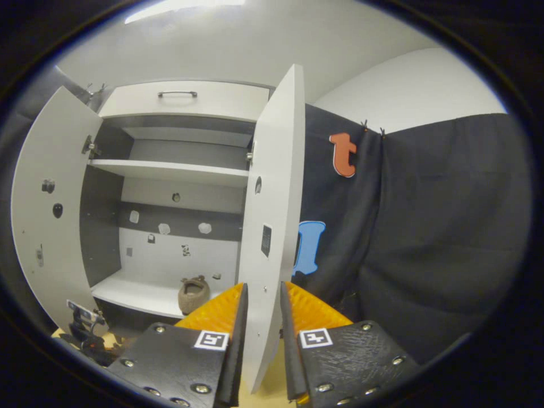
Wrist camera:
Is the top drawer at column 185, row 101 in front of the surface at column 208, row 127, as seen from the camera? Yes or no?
yes
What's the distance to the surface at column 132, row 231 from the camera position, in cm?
56.6 cm
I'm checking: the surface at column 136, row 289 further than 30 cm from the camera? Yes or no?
yes
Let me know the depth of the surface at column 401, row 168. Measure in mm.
832 mm
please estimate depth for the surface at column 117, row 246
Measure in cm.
51.8 cm
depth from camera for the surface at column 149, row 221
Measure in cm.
59.4 cm
